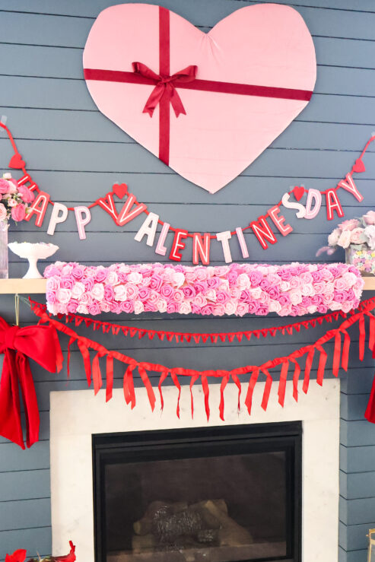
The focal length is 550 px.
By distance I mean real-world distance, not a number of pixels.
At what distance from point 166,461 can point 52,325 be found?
767 millimetres

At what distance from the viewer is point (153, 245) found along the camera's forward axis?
2139 mm

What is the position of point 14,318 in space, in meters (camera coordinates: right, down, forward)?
(-0.64, 0.14, 2.03)

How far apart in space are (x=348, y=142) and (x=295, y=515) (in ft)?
5.25

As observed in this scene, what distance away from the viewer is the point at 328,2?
2.28m

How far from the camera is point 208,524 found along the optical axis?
233cm

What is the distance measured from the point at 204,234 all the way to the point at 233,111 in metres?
0.50

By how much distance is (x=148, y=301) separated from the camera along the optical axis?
6.27 feet

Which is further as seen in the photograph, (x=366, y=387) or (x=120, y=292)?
(x=366, y=387)

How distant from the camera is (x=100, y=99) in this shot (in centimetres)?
209

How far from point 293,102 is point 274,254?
61 cm

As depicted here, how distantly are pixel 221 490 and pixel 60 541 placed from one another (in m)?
0.69

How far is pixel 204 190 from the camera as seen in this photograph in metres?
2.19

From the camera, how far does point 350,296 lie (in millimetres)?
2059

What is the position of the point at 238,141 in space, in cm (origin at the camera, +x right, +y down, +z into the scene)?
(20, -55, 220)

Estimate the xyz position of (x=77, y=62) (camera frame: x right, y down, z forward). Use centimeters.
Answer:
(-41, -81, 208)

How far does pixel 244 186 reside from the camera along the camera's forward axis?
221 centimetres

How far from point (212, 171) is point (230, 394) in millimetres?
907

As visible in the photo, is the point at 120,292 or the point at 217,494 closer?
the point at 120,292

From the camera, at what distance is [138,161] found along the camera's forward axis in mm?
2137
